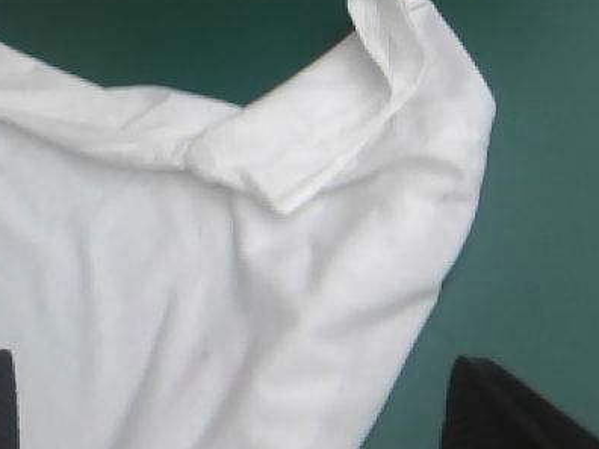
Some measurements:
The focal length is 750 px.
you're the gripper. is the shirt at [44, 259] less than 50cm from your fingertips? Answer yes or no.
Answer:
yes
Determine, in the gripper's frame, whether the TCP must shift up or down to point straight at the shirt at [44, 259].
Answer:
down
